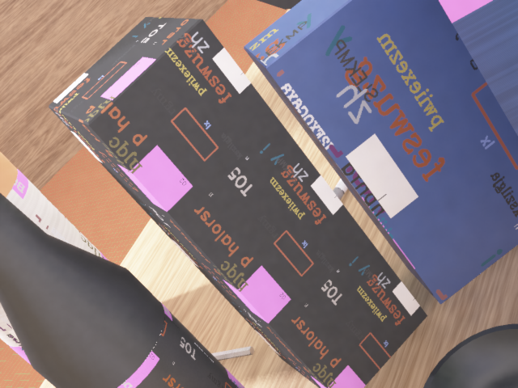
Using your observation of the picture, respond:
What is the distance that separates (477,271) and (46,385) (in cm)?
36.0

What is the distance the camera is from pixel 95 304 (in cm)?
34.9

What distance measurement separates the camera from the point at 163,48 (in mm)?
352

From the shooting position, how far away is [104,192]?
138.69 inches

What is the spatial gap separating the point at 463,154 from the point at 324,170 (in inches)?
8.54

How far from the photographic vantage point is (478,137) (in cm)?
41.3

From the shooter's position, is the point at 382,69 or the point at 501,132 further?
the point at 501,132

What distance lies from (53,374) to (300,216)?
134mm

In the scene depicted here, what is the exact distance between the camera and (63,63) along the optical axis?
4.046 metres

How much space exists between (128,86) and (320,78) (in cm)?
9.0

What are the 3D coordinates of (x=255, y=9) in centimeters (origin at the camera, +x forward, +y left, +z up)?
(410.8, 1.8, 92.1)

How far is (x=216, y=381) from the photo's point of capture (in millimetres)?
390

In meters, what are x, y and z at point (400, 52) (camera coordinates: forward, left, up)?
(0.384, -0.066, 0.066)

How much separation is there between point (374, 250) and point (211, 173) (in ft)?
0.336

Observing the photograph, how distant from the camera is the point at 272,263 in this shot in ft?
1.292

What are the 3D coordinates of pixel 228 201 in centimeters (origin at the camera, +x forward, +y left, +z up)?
(37.6, 1.4, -0.4)

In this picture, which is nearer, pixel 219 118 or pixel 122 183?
pixel 219 118

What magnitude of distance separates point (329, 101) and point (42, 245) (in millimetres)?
145

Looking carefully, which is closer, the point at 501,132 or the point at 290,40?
the point at 290,40

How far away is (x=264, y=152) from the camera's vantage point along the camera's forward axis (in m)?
0.380

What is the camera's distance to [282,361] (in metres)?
0.492
